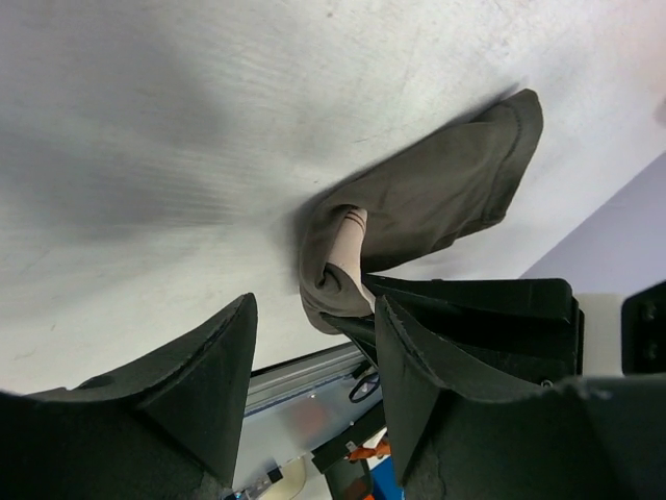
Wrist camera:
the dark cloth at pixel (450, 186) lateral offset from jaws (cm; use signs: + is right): +7.0
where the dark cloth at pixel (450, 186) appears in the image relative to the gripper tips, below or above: above
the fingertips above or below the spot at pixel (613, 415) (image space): above
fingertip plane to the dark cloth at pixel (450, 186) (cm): 9.3
